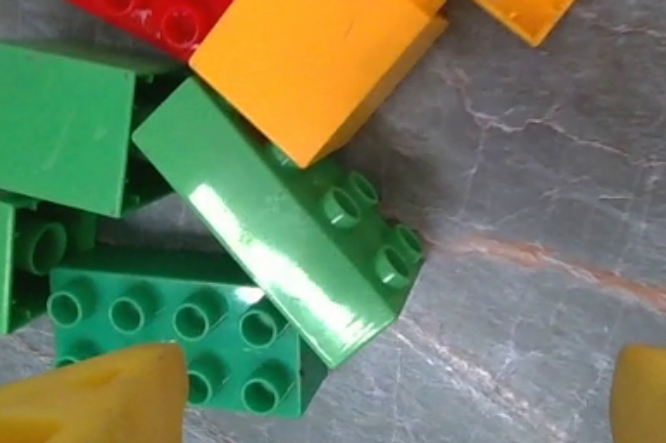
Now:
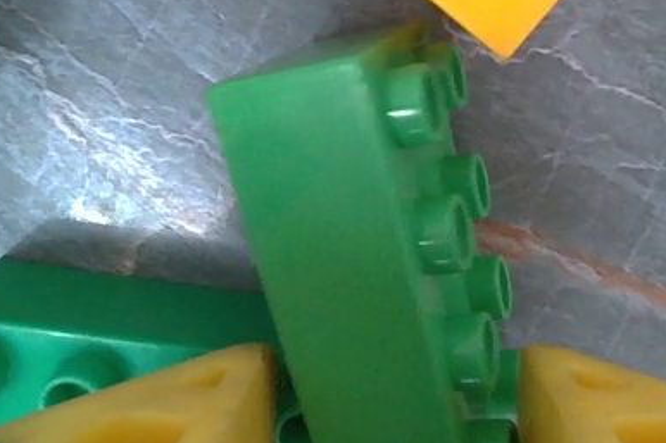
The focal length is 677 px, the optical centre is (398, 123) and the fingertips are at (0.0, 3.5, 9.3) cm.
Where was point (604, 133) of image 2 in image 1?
[586, 175]
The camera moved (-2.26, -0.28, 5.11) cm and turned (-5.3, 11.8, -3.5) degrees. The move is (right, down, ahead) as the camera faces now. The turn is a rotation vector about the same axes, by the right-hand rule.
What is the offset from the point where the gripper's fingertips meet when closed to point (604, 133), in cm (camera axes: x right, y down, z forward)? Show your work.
Match in image 1: (586, 175)
Lens distortion: small
With the camera's turn undone = (586, 175) rotated by (5.3, -11.8, 3.5) degrees = (440, 118)
Parallax in x = 440 − 604 = -164 px
Pixels from centre = 440 − 398 = 42 px
Depth = (focal length × move right − pixels from centre × move ahead) / parallax = (677 × (-2.26) − 42 × 5.11) / (-164) = (-1530.02 − 214.62) / (-164) = -1744.64 / (-164) = 10.6 cm
Right of the camera = (x − centre x) × depth / focal length = (604 − 398) × 10.6 / 677 = 3.2 cm
Down from the camera = (y − centre y) × depth / focal length = (133 − 123) × 10.6 / 677 = 0.2 cm
From the fingertips = (right, down, depth) − fingertips = (3.2, 0.2, 10.6) − (0.0, 3.5, 9.3) = (3.2, -3.3, 1.3) cm
Would closing now pinch that exact spot? no
